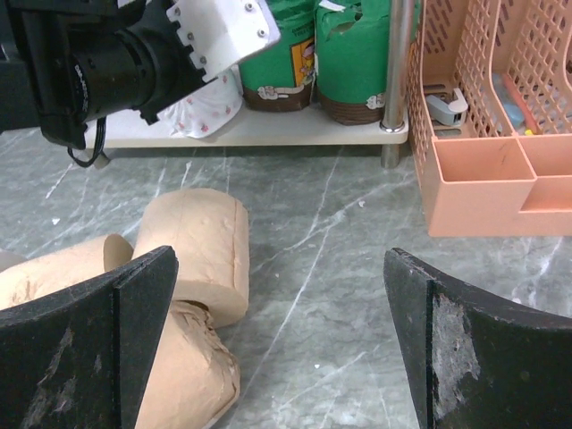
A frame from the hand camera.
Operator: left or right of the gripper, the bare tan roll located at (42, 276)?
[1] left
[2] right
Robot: 1
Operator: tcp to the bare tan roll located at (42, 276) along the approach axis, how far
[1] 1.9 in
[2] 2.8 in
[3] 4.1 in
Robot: 2
